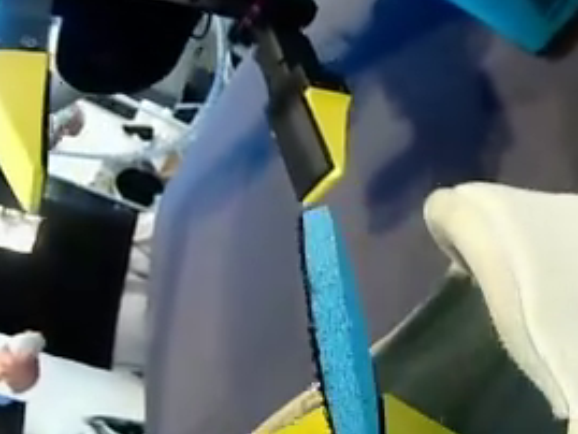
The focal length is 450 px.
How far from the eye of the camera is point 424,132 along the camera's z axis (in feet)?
0.924

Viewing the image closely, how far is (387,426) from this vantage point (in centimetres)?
9.1

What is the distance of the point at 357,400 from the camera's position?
8.4 centimetres

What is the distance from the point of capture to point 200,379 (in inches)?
17.98

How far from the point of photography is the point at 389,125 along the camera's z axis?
320 millimetres

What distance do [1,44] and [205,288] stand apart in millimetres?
443

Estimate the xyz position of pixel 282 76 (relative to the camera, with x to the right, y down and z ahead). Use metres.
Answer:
(-0.004, -0.058, 0.180)

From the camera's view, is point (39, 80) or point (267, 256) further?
point (267, 256)

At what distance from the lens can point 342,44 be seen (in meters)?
0.446

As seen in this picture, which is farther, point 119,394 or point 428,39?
point 119,394

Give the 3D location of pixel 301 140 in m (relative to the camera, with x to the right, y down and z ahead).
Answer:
(0.004, -0.029, 0.169)

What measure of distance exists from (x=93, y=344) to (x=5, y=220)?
0.320 meters

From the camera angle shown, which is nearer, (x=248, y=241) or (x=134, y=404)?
(x=248, y=241)

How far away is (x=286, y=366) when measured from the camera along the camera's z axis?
324 mm

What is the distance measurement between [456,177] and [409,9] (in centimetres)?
19.8

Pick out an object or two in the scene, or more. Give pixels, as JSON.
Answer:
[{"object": "blue insole", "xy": [331, 329]}]

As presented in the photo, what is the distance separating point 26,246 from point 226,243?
55.4cm

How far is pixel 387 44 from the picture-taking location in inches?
14.40
